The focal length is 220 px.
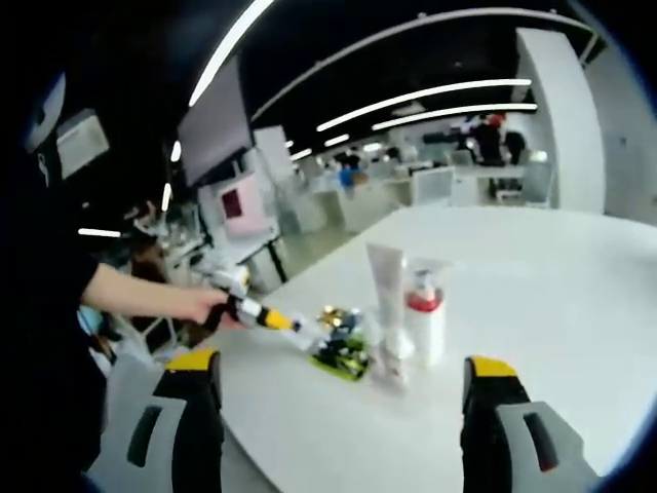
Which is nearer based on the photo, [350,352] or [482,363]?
[482,363]

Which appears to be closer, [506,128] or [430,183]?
[430,183]

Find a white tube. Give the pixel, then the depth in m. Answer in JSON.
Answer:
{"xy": [387, 289], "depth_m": 0.271}

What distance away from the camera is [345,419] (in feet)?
0.77

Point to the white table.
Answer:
(575, 308)

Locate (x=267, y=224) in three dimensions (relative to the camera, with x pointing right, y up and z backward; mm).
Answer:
(-257, 115, -718)

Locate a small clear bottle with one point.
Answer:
(394,354)

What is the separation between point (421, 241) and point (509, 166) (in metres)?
2.82

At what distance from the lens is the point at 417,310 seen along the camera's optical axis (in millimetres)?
236

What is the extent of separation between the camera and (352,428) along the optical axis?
219mm

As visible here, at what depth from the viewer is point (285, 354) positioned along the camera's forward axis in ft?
1.26

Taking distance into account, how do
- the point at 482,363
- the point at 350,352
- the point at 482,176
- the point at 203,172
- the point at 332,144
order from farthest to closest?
the point at 332,144, the point at 482,176, the point at 203,172, the point at 350,352, the point at 482,363

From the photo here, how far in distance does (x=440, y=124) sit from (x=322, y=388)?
4846 millimetres

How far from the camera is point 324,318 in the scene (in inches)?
18.10

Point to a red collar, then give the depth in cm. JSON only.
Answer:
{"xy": [424, 303], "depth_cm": 23.3}

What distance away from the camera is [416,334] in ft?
0.81

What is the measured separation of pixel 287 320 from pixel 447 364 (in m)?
0.28

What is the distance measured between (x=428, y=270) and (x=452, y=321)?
0.608ft

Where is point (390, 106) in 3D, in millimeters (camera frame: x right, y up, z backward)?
(1040, 3229, -3755)

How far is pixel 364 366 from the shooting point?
31.2 cm

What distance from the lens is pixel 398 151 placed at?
13.898ft
